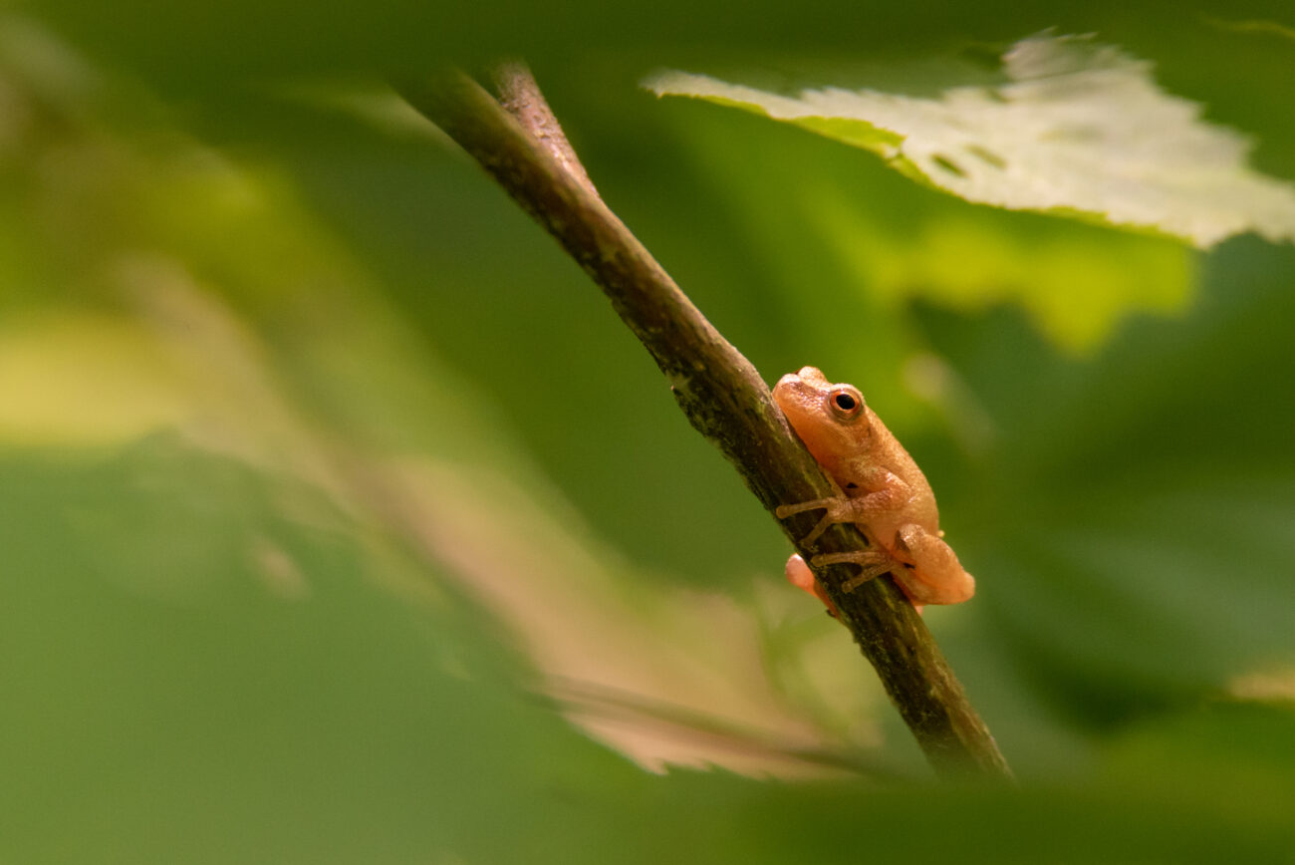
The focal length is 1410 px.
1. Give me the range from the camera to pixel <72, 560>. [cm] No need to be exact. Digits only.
5
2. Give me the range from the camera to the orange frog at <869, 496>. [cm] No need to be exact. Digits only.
13
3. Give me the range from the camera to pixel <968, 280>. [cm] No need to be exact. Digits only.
15
